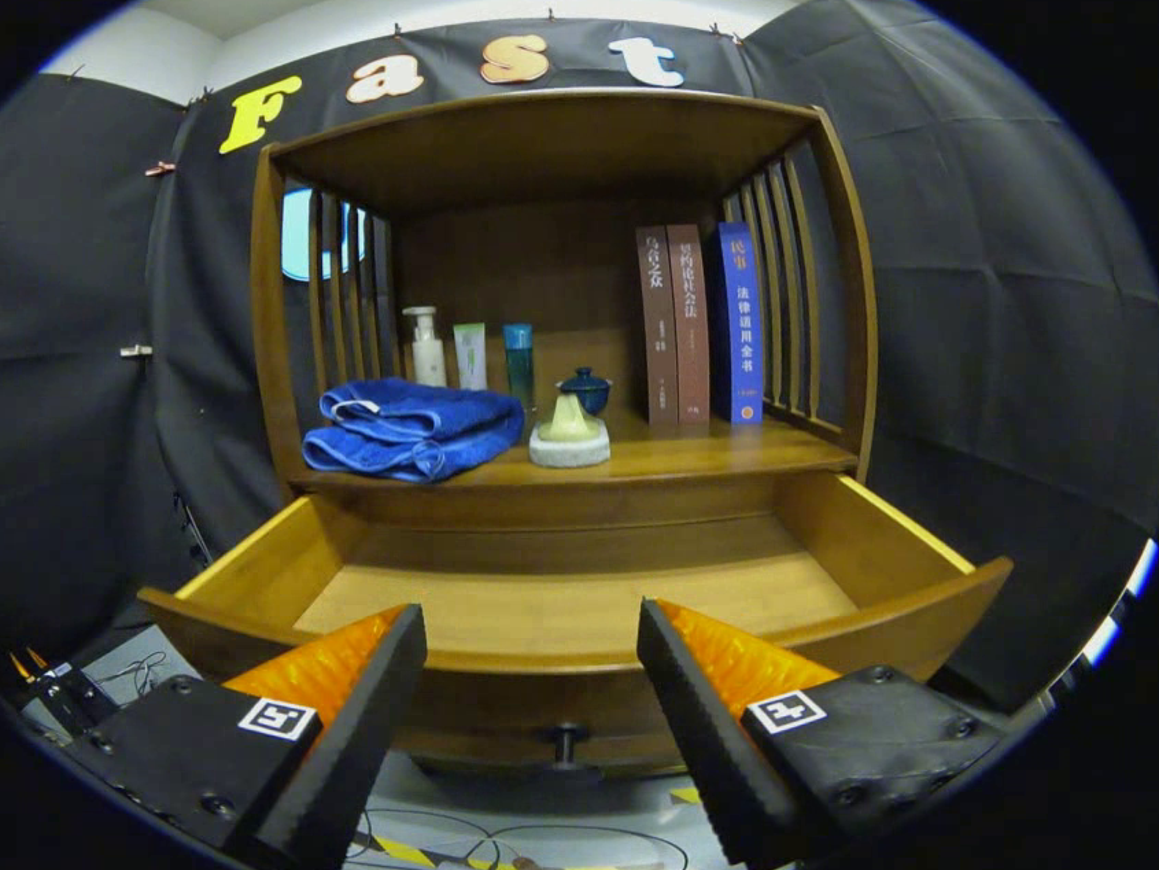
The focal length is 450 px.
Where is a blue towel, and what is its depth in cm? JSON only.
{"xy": [414, 432], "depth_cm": 38.6}
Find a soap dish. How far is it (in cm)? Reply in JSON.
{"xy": [554, 453], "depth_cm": 38.2}
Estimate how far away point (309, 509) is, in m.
0.37
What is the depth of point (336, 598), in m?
0.36
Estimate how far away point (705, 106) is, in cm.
28.0
